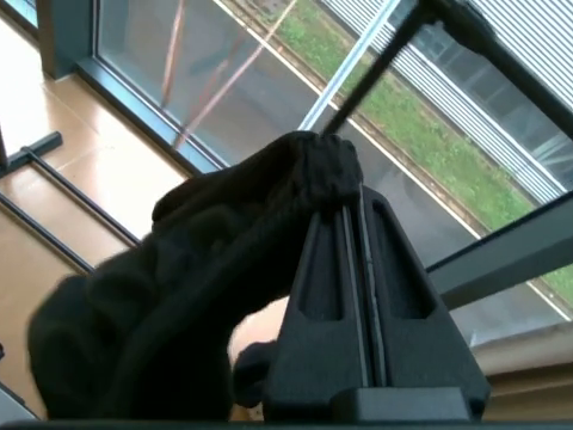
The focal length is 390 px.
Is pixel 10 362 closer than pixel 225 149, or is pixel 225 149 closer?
pixel 10 362

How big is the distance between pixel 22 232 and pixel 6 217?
6.2 centimetres

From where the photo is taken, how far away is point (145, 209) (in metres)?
1.367

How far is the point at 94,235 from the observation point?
1270 mm

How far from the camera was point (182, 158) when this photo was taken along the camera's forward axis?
151.4 centimetres

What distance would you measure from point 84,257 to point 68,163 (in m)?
0.340

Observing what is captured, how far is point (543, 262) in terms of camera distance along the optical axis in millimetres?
661

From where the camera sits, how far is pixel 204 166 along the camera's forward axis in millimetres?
1516

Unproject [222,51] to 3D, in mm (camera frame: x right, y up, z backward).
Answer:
(-208, 537, -1293)

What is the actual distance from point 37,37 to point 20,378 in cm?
120.2

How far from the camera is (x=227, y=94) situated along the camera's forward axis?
138.5cm

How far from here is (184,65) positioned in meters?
1.420

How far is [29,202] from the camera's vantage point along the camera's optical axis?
4.071 feet

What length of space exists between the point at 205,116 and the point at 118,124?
1.043 ft

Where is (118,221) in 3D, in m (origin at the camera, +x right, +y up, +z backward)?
(-0.547, -0.022, -1.317)

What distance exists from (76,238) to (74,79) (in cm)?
64.4

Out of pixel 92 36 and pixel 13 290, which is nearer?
pixel 13 290

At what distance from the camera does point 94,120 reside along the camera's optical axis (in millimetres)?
1451

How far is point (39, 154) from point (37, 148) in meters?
0.020

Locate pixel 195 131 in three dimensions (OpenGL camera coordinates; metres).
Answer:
(-0.355, 0.326, -1.554)
